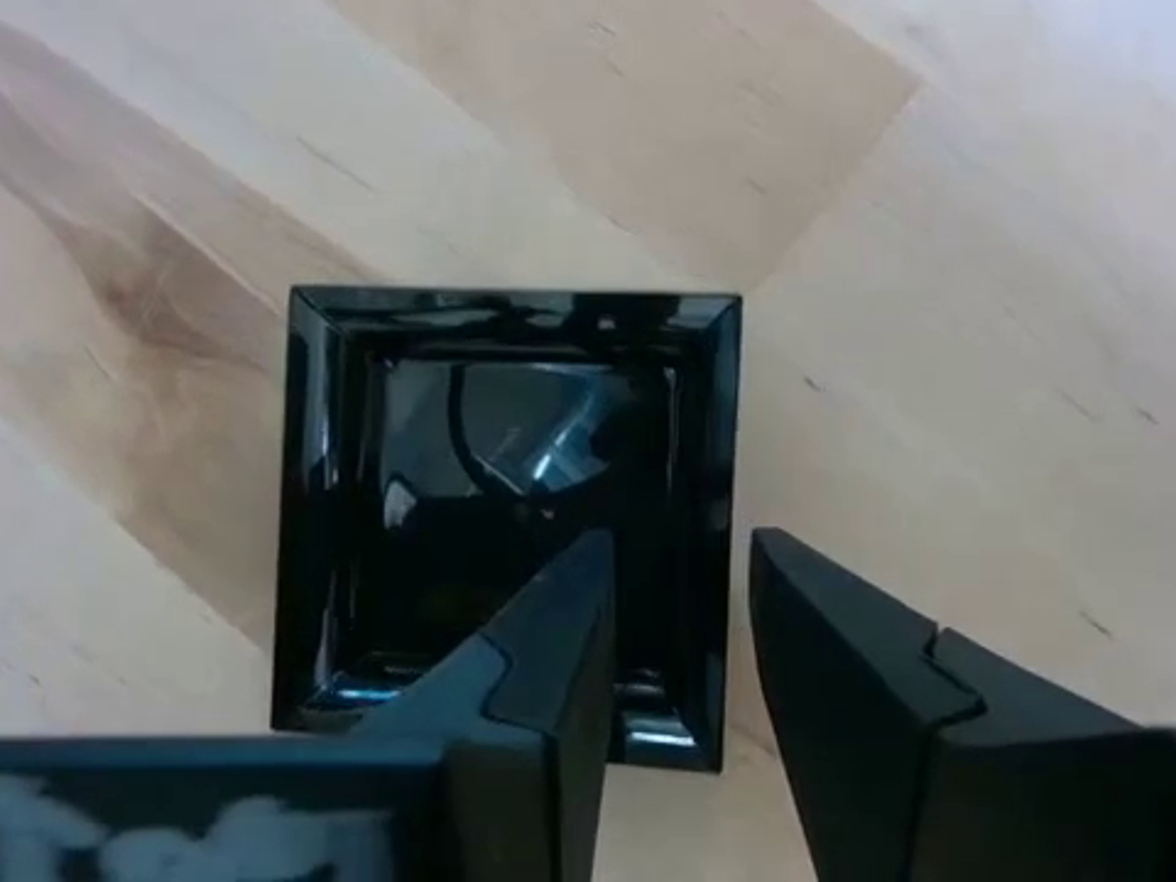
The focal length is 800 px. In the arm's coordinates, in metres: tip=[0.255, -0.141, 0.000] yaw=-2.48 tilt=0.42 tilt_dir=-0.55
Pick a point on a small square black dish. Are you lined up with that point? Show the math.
Small square black dish: at (510, 417)
Going straight down, the gripper lands at: (700, 571)
Offset right in the picture ≈ -0.029 m
Offset up in the picture ≈ 0.021 m
Picture right, in the arm's axes = (cos(yaw), sin(yaw)) = (cos(-2.48), sin(-2.48)) = (-0.789, -0.614)
Picture up, in the arm's axes = (-sin(yaw), cos(yaw)) = (0.614, -0.789)
Move = offset right * picture right + offset up * picture up = -0.029 * (-0.789, -0.614) + 0.021 * (0.614, -0.789) = (0.036, 0.001) m
Goal = tip + move = (0.255, -0.141) + (0.036, 0.001) = (0.291, -0.140) m
Length of the move = sqrt(0.036^2 + 0.001^2) = 0.036 m
Lined up (within 0.02 m)? 0.036 >= 0.02, so no
